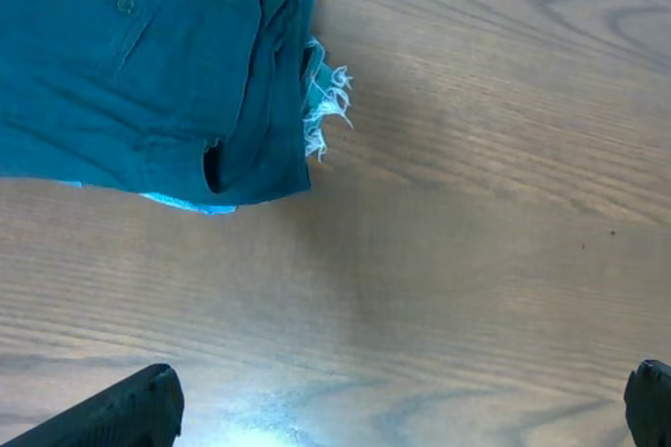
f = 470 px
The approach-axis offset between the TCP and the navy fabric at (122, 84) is 29.2 cm.
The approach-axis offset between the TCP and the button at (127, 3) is 33.7 cm.
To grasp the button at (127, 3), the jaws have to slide left.
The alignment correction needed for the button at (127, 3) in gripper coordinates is 22.2 cm left and 6.4 cm up.
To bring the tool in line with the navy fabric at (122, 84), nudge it left.
